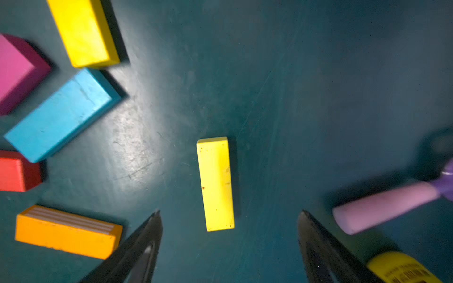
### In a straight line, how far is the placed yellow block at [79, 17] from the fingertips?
18.1 cm

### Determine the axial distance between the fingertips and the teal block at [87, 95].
7.0 cm

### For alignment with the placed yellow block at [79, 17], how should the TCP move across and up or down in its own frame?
left: 11.6 cm, up: 11.0 cm

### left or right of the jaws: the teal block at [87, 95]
left

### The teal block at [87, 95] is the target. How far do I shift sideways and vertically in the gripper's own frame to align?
left: 11.8 cm, up: 5.6 cm

